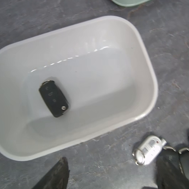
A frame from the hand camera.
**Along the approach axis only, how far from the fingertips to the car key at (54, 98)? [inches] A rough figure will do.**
5 inches

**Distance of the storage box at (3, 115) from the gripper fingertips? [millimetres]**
196 millimetres

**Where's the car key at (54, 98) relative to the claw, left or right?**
Left

